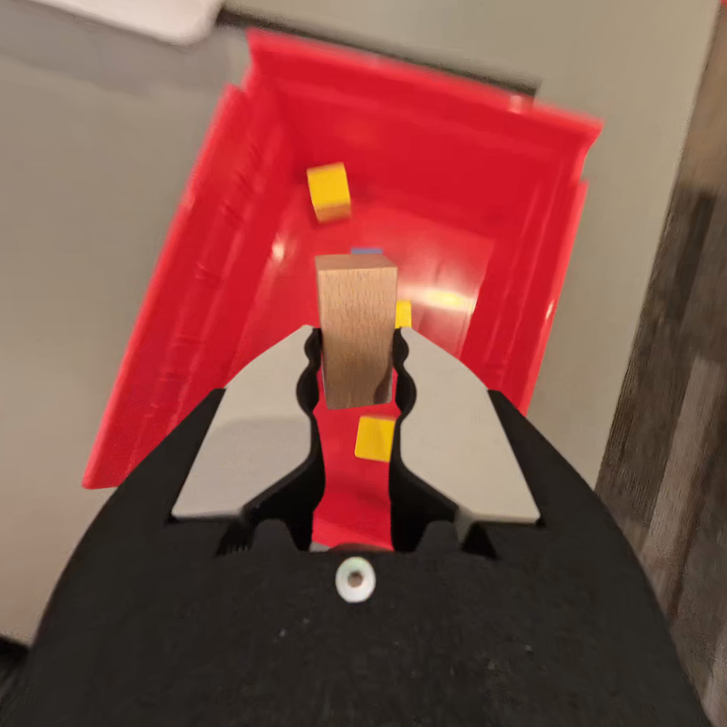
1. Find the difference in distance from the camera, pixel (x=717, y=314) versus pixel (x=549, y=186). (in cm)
73.5
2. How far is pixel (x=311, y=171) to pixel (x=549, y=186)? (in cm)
19.0
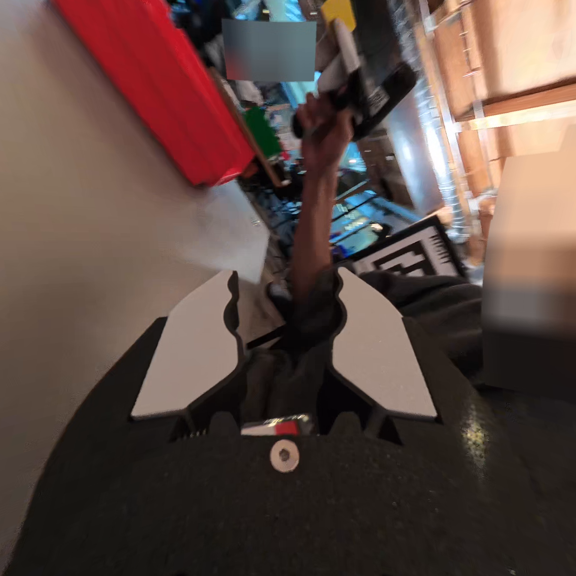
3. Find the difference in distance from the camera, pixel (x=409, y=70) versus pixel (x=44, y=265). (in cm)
21.6
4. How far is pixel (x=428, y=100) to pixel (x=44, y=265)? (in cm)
422.5
